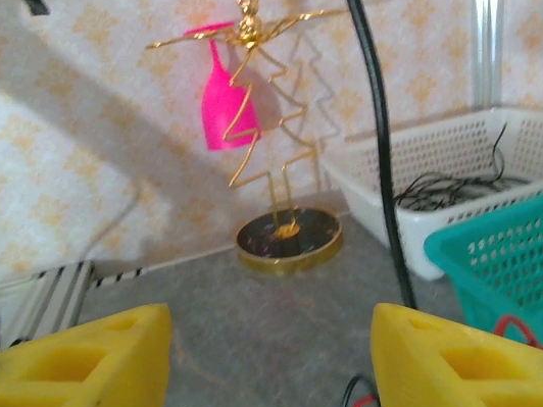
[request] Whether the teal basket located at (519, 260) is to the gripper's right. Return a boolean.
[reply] True
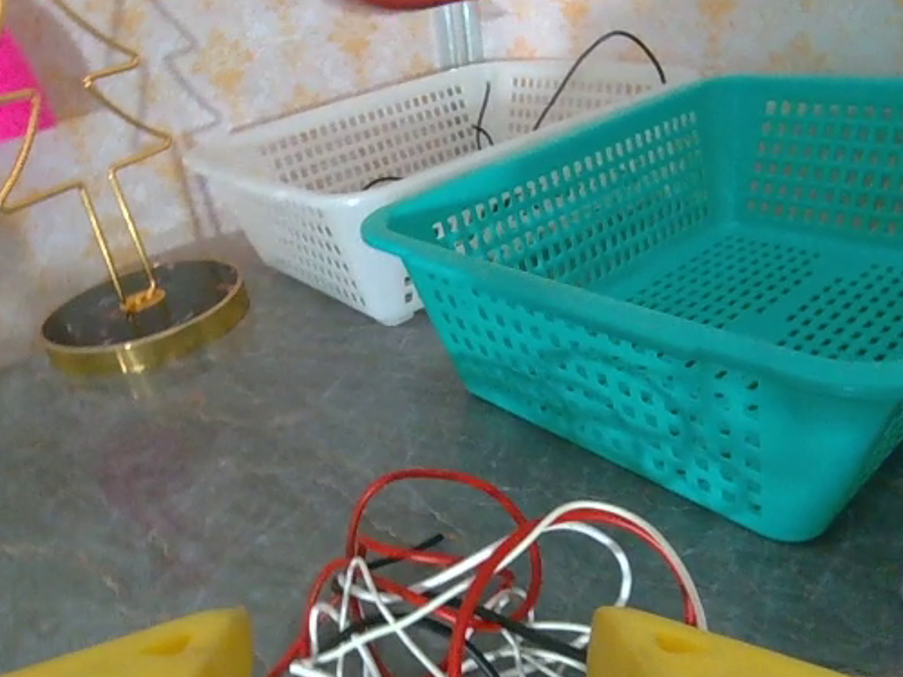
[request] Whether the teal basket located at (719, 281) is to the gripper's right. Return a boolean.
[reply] True
